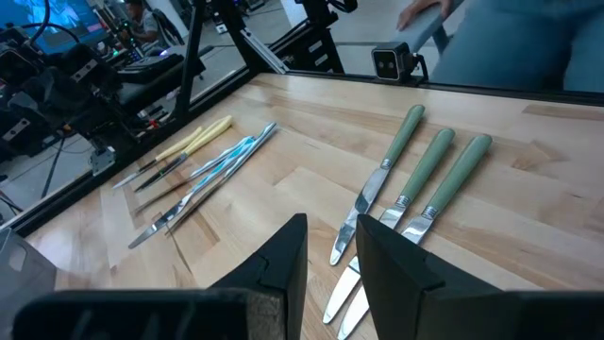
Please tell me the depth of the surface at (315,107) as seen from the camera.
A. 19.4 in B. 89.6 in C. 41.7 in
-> A
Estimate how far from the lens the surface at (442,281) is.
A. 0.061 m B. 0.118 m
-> A
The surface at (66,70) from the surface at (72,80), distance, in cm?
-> 2.3 cm
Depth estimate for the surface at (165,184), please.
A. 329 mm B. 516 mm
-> B
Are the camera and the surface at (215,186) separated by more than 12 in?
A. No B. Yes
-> B
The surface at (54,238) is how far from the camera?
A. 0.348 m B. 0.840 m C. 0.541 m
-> C
